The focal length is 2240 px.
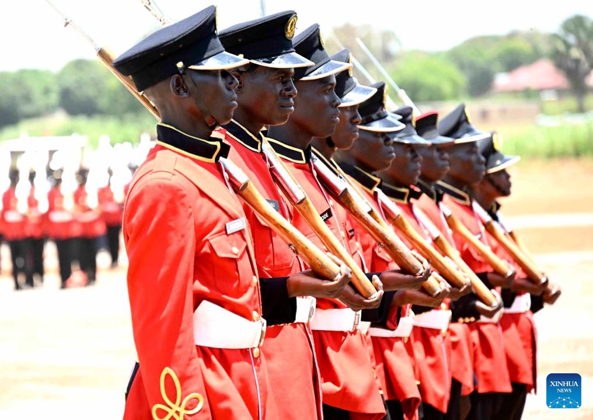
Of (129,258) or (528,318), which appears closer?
(129,258)

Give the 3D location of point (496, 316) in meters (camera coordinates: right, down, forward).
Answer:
(1.22, 0.65, 13.70)

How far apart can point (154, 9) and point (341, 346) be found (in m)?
1.72

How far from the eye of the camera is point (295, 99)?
9.91 metres

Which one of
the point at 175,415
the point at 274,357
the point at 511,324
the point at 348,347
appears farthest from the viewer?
the point at 511,324

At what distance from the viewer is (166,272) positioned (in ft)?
22.3

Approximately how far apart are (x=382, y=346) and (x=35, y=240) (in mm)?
26396

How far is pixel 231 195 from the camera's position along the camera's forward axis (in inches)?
291

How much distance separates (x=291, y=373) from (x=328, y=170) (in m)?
2.00

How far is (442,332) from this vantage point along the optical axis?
12.7 meters

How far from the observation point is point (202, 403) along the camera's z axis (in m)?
6.75

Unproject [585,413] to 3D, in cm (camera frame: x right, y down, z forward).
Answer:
(216, 152, 1677)

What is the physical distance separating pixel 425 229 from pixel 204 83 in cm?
508

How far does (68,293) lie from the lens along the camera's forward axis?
35.5m

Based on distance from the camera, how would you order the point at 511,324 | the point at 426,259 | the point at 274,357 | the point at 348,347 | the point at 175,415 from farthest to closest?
the point at 511,324, the point at 426,259, the point at 348,347, the point at 274,357, the point at 175,415

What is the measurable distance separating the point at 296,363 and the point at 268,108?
1.10 meters

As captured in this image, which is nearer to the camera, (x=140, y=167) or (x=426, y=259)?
(x=140, y=167)

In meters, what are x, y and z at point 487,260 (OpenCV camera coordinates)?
(1.13, 0.30, 13.30)

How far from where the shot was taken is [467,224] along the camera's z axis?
14117 mm

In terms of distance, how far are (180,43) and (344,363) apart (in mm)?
2618

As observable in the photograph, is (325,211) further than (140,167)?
Yes

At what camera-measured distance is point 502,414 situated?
47.1ft

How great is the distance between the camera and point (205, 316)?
7.09 m
